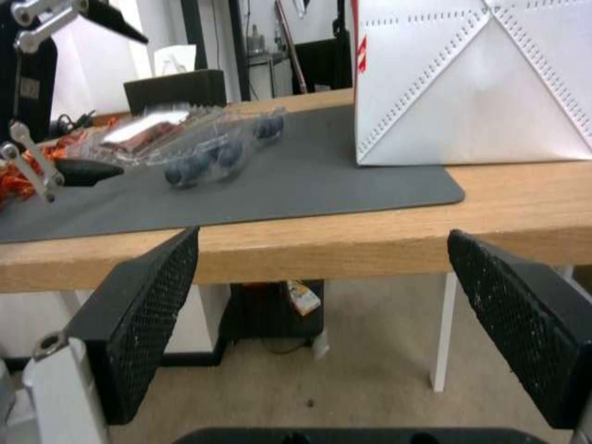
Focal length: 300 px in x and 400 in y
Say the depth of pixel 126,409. 2.7 in
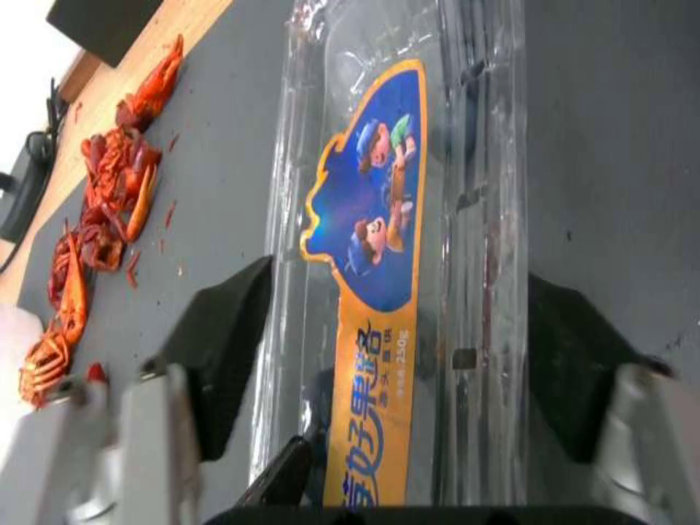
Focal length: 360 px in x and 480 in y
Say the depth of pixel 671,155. 4.2 in
